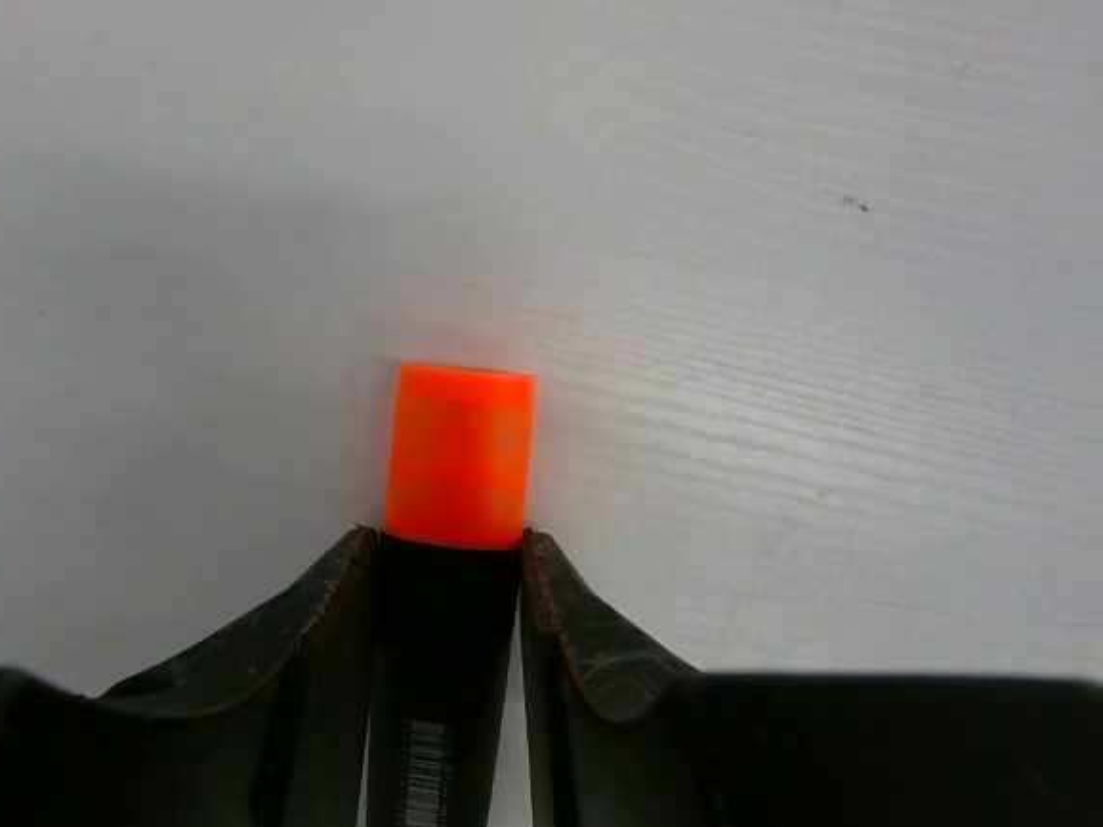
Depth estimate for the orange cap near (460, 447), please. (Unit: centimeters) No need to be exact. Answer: 13 centimeters
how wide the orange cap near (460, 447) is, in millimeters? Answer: 25 millimeters
